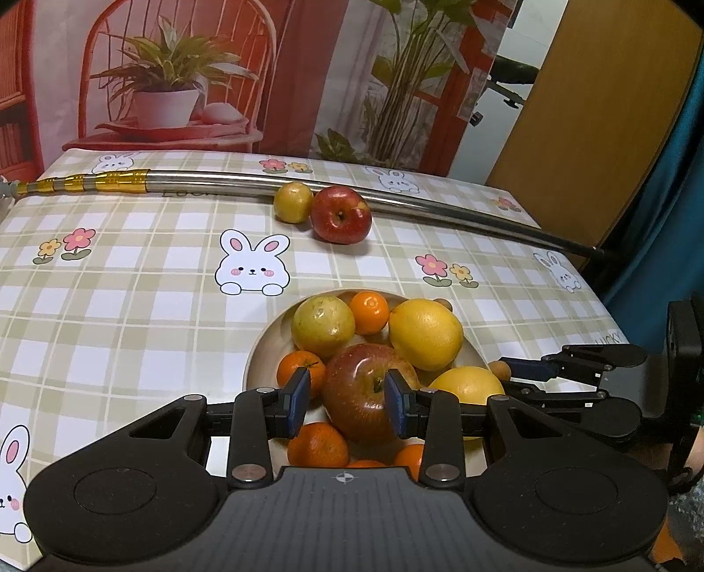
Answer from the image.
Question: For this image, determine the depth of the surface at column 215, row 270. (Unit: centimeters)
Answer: It's about 29 centimeters away.

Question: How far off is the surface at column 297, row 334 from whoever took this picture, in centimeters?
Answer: Maybe 22 centimeters.

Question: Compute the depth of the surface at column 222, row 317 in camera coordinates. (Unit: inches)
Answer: 10 inches, roughly.

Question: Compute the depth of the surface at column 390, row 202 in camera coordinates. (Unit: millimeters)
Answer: I'd say 416 millimeters.

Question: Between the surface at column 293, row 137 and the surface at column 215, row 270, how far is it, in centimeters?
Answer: I'd say 52 centimeters.

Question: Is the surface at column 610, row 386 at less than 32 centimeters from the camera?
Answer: yes

